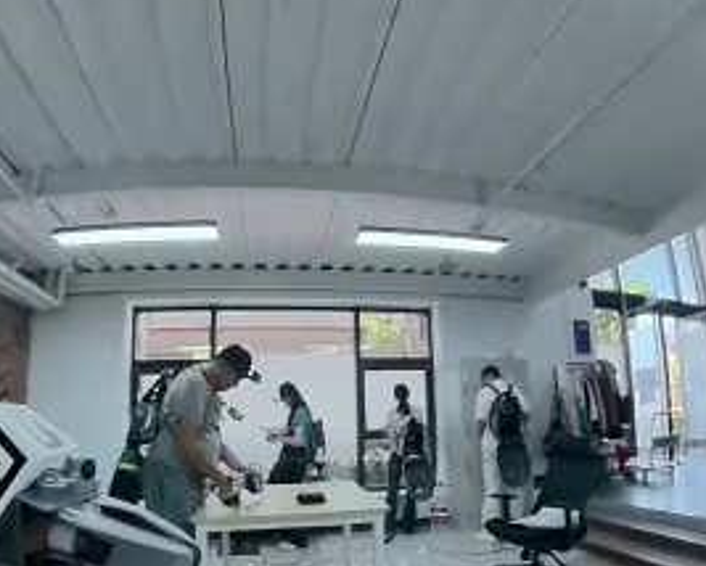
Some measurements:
Camera distance of the spot at (641, 445) in feet? Tell me briefly. -> About 14.0 ft from the camera.
Depth to the spot at (170, 75), please. In feet, please. Tell me briefly. -> 6.3 ft.
How far does the camera sit from the spot at (651, 443) in feet? Tell me briefly. -> Depth: 13.9 ft.
From the camera, how far is the spot at (376, 371) in feet? Tell me briefly. -> Close to 15.1 ft.
Estimate the distance from the camera to the spot at (30, 487). In feet, please. Tell me briefly. -> Close to 0.7 ft.
Now determine: the spot at (19, 138) or the spot at (564, 260), which is farther from the camera? Answer in a sentence. -> The more distant is the spot at (564, 260).
